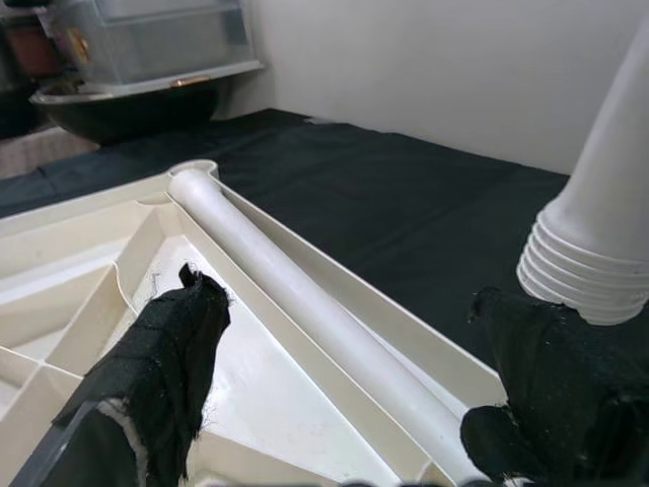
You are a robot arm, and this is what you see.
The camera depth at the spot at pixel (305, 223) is 39.0 cm.
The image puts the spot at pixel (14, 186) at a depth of 55.5 cm.
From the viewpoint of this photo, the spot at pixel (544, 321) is 7.9 cm away.
